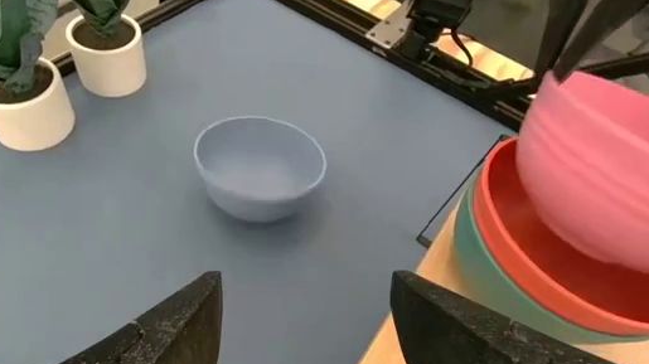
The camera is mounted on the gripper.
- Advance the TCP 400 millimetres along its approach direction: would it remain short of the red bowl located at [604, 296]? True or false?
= false
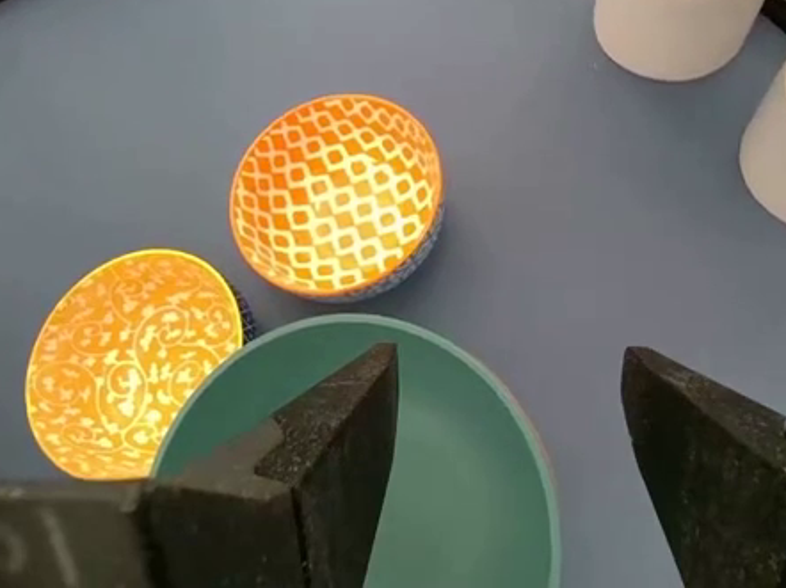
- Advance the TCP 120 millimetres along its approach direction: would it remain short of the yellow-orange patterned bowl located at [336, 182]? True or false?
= true
